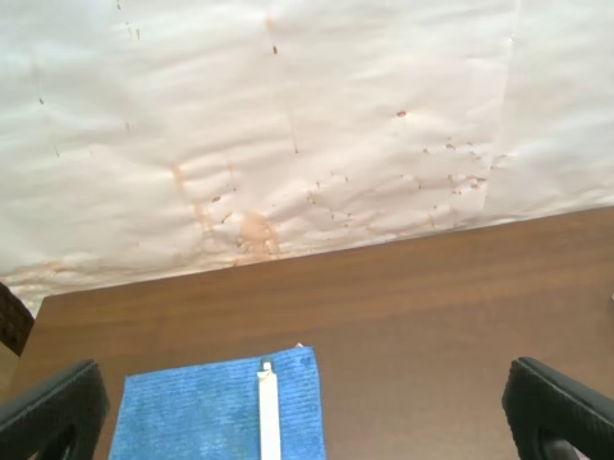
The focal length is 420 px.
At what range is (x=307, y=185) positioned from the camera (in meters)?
0.660

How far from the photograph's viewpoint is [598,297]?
636mm

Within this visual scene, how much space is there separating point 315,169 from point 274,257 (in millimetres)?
203

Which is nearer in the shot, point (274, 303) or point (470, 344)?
point (470, 344)

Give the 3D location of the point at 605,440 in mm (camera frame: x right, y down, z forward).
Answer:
(46, 32, 65)

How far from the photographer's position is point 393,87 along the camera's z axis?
0.567 metres

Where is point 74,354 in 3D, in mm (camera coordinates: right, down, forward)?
(-386, 207, 672)

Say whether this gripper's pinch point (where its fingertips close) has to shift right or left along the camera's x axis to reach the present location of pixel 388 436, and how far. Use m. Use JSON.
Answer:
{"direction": "right", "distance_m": 0.107}

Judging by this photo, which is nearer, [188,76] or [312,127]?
[188,76]

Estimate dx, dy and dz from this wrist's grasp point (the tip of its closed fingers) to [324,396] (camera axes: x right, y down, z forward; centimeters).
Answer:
(2.6, 19.8, 48.4)

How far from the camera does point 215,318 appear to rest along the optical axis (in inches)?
27.14

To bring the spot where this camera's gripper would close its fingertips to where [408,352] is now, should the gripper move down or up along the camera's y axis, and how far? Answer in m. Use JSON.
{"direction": "down", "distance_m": 0.143}

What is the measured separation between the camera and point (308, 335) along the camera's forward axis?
64.9cm

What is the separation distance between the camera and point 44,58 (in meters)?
0.487

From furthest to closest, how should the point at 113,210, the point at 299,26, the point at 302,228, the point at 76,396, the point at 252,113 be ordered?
1. the point at 302,228
2. the point at 113,210
3. the point at 252,113
4. the point at 299,26
5. the point at 76,396

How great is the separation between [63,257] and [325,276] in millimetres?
456

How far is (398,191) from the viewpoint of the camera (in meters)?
0.687

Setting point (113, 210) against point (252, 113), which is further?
point (113, 210)

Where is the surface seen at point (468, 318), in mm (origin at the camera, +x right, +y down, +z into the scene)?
(245, 135, 637)

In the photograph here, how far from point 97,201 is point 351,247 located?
1.418ft

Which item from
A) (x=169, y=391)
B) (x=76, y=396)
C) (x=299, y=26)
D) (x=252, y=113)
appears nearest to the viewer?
(x=76, y=396)

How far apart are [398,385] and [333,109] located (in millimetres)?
395

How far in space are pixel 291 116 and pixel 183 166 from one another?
17.5 centimetres

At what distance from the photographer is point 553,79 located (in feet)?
1.918

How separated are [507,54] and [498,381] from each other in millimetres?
438

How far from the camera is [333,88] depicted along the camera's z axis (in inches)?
21.98

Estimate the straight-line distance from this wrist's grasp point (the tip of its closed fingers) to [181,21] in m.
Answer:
0.496
